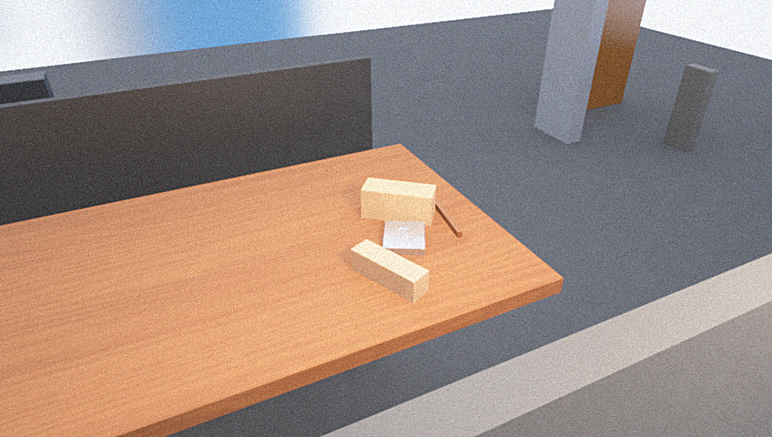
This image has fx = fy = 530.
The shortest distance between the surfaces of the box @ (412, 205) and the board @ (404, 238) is 0.6 cm.
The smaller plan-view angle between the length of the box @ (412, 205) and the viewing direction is 76°.
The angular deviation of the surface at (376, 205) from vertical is 0°.
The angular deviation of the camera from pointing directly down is 58°.
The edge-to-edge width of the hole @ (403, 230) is 1.9 cm.
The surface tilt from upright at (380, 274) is 0°.
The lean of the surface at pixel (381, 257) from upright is 90°.
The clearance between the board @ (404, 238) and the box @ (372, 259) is 2.4 cm.
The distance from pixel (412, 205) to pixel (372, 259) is 15.9 cm.
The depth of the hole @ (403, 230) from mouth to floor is 0.5 cm.
